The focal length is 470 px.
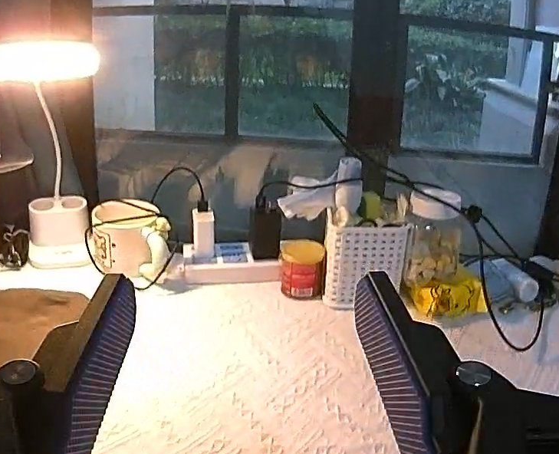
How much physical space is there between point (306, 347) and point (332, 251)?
0.389ft

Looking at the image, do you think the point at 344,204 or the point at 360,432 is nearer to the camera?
the point at 360,432

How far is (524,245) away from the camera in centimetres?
73.3

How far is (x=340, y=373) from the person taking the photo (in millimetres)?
475

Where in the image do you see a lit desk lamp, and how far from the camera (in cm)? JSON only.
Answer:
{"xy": [37, 62], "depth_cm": 46.5}

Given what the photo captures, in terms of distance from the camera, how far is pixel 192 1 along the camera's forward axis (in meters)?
0.616

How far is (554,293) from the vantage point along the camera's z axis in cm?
55.8

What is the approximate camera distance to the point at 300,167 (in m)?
0.709

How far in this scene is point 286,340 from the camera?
0.526 metres

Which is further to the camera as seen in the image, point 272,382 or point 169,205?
point 169,205

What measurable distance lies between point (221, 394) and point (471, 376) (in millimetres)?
396

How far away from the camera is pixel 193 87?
0.665 m

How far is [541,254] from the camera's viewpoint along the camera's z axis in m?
0.699

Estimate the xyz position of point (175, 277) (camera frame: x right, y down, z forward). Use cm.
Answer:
(-14.0, 7.1, 63.0)

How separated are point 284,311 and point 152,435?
24.0cm

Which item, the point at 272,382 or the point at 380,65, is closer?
the point at 272,382

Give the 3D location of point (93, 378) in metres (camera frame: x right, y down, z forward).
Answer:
(-0.037, 0.032, 0.088)

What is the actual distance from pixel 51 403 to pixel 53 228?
2.058 feet
